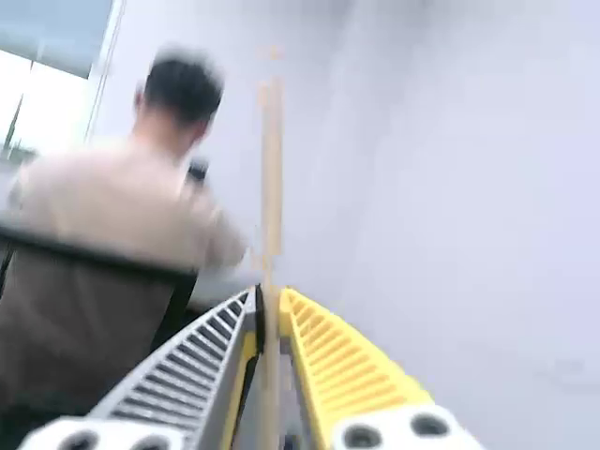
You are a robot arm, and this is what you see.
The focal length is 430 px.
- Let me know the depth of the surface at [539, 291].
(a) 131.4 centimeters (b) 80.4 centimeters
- b
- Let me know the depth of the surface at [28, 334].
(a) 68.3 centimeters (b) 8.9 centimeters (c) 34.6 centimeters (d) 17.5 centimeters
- a
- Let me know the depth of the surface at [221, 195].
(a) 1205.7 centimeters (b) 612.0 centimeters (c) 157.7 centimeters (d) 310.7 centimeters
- c
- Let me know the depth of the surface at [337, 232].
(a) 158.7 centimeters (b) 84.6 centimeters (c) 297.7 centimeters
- a
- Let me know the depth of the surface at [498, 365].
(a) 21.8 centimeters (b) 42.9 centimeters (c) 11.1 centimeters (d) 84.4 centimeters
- d
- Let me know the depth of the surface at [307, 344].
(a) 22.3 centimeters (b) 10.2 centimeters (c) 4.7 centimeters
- b
